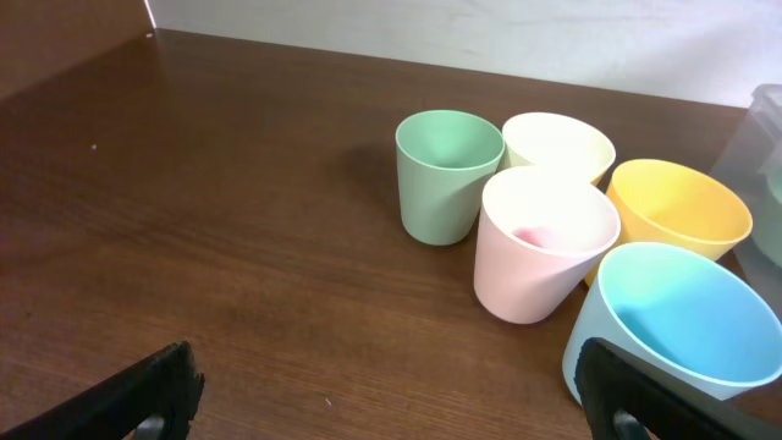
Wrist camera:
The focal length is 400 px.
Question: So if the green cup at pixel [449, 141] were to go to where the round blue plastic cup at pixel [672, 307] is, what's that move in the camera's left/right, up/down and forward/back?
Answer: 11 cm to the right, 11 cm down, 9 cm back

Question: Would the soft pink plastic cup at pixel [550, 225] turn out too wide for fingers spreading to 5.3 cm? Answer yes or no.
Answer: Yes

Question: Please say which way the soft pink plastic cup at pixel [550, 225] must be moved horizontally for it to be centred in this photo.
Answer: Left

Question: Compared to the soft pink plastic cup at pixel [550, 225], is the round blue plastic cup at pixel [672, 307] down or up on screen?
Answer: Down

